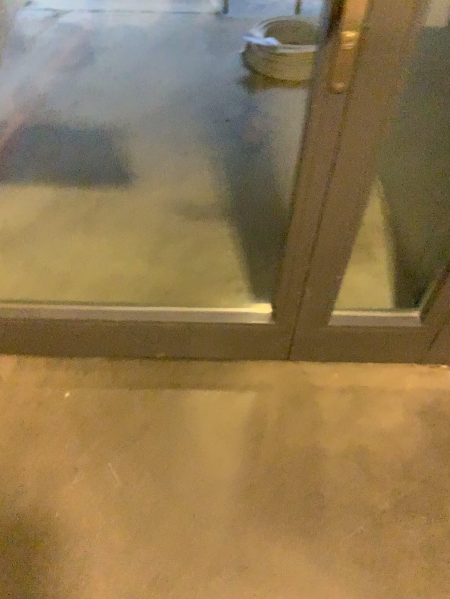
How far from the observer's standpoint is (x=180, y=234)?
1911 mm

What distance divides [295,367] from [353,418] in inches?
8.9

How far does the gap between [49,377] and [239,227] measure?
885 mm

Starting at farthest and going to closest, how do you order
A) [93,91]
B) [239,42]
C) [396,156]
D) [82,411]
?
[239,42] → [93,91] → [396,156] → [82,411]

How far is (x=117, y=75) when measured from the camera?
8.71 feet

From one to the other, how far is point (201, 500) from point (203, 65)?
7.45 feet

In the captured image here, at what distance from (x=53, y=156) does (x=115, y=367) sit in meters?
1.12

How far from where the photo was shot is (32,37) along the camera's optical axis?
113 inches

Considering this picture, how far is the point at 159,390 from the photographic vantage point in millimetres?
1483

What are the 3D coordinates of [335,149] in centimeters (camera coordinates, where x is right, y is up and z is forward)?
(21, 27, 96)

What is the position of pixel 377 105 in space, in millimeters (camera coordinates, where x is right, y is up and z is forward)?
(269, 331, 887)

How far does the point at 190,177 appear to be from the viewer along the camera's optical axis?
212 centimetres

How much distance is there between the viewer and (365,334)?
1.46 metres

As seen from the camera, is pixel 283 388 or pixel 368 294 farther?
pixel 368 294

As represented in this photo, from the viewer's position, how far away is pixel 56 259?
71.2 inches

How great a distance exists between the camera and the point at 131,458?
135cm

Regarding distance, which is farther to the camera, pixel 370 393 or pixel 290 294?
pixel 370 393

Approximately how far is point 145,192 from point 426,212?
1.08 meters

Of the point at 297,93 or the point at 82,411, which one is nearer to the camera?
the point at 82,411

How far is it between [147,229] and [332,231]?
0.96 meters

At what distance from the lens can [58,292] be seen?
170 cm

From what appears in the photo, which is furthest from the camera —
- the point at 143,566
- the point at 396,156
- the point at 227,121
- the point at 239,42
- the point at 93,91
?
the point at 239,42

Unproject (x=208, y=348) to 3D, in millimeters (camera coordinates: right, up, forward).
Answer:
(-46, -166, 1515)
